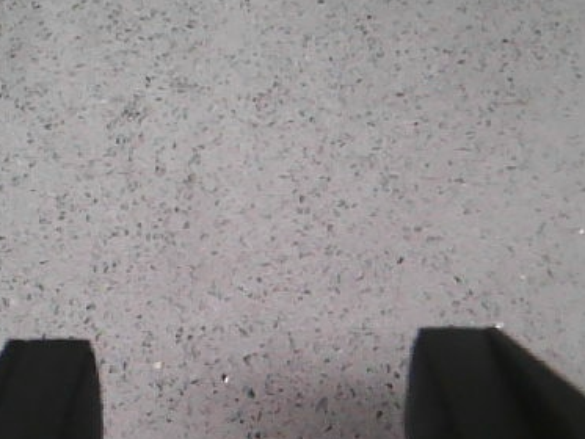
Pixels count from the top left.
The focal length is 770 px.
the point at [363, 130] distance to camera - 0.305 metres
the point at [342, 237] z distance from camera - 0.286 metres
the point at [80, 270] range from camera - 0.269 metres
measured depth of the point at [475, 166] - 0.305 metres
